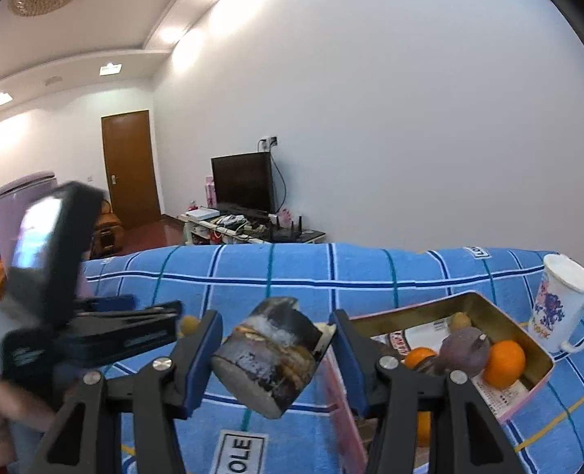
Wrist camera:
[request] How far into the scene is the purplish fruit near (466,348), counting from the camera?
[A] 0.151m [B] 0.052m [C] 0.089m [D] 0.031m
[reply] A
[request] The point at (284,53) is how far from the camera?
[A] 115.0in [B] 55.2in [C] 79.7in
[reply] B
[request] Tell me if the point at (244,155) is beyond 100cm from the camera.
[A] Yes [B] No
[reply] A
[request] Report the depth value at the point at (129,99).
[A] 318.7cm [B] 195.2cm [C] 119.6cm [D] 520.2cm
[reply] A
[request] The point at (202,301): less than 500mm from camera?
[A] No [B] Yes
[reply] B
